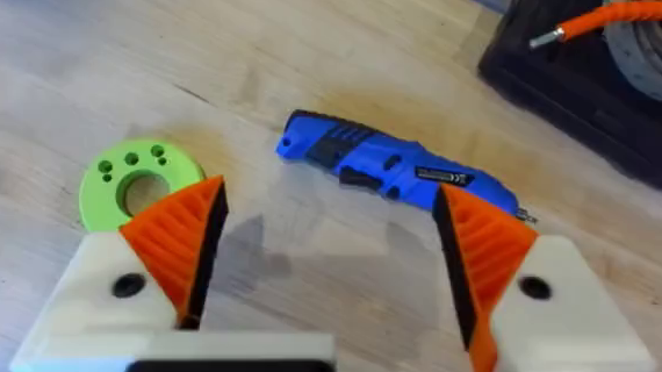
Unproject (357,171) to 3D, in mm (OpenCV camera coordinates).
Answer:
(21, -12, 339)

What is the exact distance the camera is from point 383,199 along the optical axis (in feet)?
1.224

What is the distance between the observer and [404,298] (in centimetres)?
35.9

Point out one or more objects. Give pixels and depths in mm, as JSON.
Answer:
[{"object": "black box", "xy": [599, 74], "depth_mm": 368}, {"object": "blue screwdriver", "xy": [396, 170], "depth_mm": 336}]

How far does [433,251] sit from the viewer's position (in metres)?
0.372

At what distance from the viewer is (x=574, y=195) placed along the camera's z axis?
411 millimetres

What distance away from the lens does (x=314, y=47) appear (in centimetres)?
39.0

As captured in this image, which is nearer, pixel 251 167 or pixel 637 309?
pixel 251 167

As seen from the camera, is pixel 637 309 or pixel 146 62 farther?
pixel 637 309

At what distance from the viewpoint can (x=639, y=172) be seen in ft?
1.362

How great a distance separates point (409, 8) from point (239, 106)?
0.650 ft

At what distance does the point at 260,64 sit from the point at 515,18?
0.231 meters

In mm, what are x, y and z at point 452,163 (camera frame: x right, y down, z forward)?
(99, -19, 347)

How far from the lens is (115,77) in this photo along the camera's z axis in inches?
13.77

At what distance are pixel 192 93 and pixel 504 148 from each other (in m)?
0.291

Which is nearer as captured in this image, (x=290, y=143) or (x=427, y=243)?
(x=290, y=143)

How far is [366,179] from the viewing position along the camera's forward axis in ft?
1.120

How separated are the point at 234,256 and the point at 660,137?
0.378m
